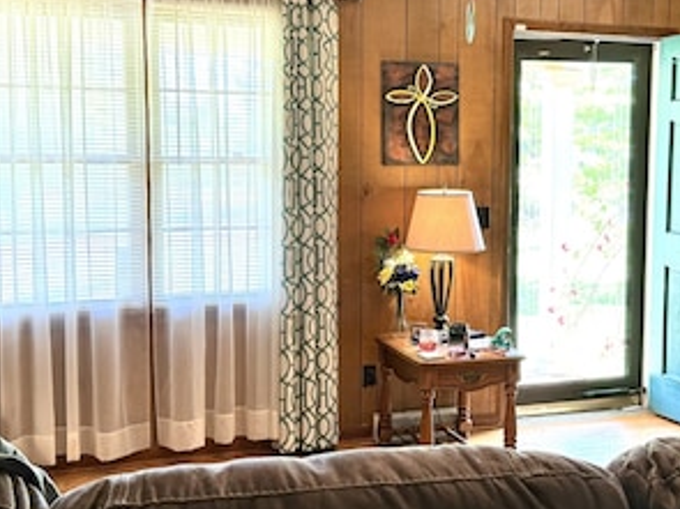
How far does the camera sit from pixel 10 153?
14.0ft

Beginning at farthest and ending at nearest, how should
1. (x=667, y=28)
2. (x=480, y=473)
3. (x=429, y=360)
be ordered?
(x=667, y=28) → (x=429, y=360) → (x=480, y=473)

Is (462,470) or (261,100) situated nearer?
(462,470)

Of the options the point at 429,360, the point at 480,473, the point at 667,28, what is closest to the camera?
the point at 480,473

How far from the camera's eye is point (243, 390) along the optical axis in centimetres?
474

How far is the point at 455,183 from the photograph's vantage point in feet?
16.4

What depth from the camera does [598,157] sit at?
546 cm

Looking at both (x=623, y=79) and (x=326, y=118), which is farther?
(x=623, y=79)

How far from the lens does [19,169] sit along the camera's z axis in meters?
4.28

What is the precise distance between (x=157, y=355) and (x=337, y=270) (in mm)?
889

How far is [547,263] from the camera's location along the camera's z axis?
5471 mm

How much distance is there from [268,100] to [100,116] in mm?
720

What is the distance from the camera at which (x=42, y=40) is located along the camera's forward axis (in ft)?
14.0

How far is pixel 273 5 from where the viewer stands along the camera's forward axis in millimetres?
4544

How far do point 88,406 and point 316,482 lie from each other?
133 inches

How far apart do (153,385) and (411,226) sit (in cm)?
134

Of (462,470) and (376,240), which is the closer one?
(462,470)

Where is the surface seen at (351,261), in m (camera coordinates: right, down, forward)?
(0.06, 0.03, 4.85)

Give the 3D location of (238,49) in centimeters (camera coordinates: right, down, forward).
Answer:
(-44, -90, 451)

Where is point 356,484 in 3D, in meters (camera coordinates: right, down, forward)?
(0.02, 0.30, 1.32)

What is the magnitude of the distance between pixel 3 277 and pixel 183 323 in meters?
0.76

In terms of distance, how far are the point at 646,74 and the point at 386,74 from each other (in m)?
1.59

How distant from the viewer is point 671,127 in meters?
5.20
